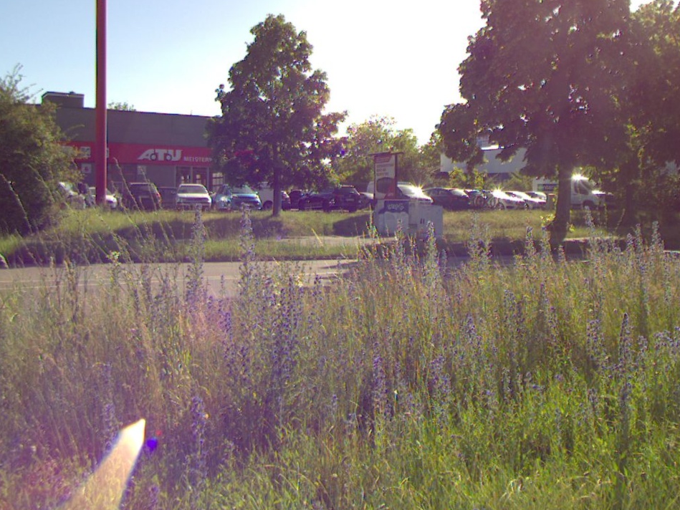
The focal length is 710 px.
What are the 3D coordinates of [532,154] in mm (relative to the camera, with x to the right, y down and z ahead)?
(8713, -4432, 32348)

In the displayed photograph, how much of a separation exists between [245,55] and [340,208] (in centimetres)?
893

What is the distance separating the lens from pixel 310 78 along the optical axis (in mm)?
29988

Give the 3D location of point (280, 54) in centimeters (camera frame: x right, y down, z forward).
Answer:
(-266, -853, 3062)

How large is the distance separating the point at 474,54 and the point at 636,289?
95.9 ft

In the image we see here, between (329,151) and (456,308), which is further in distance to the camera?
(329,151)

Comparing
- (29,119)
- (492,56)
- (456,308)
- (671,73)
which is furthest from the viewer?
(671,73)

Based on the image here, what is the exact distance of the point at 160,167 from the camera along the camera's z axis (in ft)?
187

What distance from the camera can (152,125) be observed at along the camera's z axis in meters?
56.4

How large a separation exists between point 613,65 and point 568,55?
2.97m

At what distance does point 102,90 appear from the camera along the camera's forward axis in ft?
111

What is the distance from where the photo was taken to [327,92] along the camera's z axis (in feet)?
102

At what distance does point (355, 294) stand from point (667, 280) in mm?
3414

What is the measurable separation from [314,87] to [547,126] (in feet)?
35.2

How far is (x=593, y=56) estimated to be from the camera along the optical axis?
3015cm

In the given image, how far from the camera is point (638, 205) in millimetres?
47672

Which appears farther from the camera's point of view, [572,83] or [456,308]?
[572,83]

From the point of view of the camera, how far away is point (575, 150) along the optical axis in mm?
33310

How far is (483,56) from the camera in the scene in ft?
105

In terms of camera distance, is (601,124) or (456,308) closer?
(456,308)

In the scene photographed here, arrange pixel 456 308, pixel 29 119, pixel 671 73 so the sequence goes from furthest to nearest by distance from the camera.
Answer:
pixel 671 73
pixel 29 119
pixel 456 308

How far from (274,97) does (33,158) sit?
1053cm

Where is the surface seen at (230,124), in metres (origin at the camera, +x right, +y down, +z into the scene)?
(-4.81, -5.46, 30.18)
